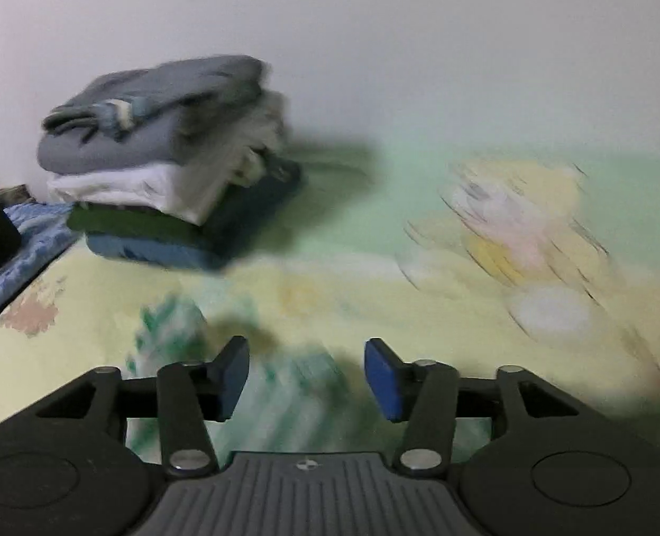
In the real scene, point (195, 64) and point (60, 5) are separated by 0.497 m, point to point.
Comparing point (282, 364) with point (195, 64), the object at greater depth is point (195, 64).
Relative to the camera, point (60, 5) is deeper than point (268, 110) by 0.116 m.
